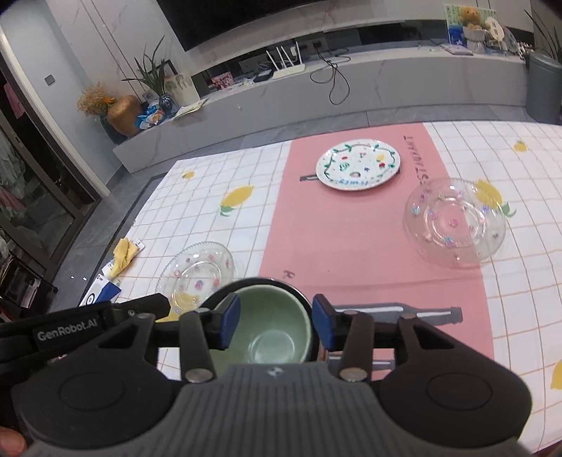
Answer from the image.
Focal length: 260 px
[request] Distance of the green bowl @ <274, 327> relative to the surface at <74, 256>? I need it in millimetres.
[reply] approximately 2069 mm
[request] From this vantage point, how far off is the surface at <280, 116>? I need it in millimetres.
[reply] approximately 1457 mm
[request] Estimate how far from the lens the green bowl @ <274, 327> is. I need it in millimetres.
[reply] approximately 233 mm
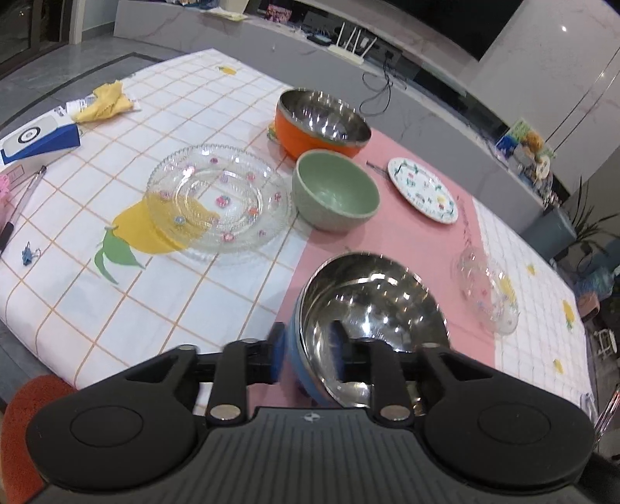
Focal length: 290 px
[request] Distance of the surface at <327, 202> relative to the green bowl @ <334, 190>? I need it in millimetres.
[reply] approximately 17 mm
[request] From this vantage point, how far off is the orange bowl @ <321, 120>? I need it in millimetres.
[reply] approximately 360 mm
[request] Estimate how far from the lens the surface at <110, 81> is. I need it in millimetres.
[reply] approximately 931 mm
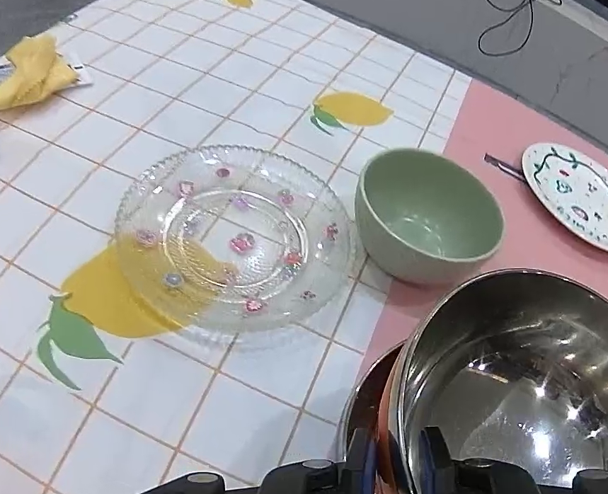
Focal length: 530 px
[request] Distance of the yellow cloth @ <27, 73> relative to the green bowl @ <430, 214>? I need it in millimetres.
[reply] approximately 324 mm
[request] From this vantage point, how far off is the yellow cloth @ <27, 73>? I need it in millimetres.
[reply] approximately 353 mm
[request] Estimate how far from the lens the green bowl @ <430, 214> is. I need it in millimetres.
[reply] approximately 358 mm
